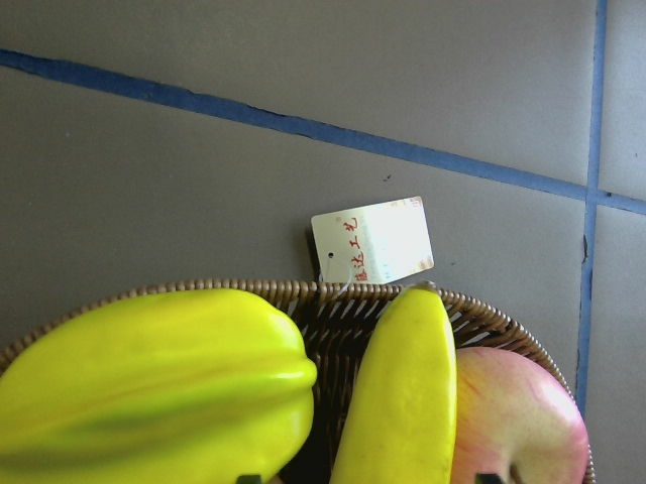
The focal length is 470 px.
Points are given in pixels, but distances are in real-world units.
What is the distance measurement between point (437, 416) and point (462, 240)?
0.145 m

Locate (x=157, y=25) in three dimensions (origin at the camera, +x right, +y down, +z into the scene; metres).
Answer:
(-0.078, -0.101, 0.219)

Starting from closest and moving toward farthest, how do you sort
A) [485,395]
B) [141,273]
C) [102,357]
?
1. [102,357]
2. [485,395]
3. [141,273]

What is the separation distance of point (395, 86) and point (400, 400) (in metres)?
0.180

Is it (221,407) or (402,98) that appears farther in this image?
(402,98)

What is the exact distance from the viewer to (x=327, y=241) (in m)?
0.238

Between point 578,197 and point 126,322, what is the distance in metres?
0.293

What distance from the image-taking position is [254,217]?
0.232m

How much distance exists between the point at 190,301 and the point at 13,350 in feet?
0.193

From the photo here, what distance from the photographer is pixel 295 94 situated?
243 millimetres

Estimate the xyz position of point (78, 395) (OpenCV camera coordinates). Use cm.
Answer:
(-7.1, 4.5, 13.3)

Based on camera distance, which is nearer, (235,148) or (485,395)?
(485,395)

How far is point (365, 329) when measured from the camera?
0.227m

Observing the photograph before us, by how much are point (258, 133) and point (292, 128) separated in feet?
0.059

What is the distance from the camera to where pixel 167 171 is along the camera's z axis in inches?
8.57

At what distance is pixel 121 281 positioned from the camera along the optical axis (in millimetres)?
208

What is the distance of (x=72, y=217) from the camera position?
0.202 m

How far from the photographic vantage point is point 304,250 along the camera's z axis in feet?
0.789

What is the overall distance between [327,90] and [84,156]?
12.4cm

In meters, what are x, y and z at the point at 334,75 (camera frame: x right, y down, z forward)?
(0.006, -0.089, 0.252)

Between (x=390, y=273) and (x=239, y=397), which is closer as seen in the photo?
(x=239, y=397)

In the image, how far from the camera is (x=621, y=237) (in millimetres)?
329

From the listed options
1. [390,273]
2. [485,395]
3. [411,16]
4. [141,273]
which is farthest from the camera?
[411,16]
